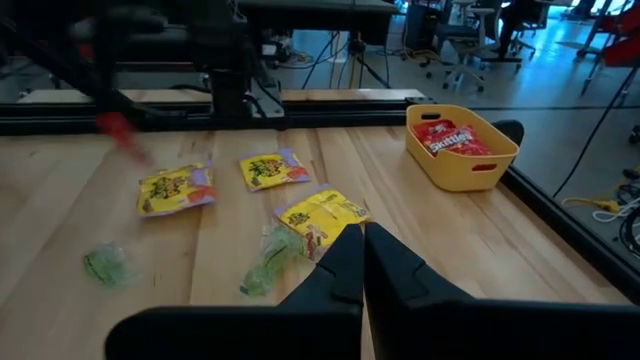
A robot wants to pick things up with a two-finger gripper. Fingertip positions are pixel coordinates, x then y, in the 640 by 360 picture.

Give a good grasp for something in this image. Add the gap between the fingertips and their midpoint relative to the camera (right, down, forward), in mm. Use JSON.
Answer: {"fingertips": [[134, 201], [219, 186]], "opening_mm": 90, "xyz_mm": [-164, 13, 367]}

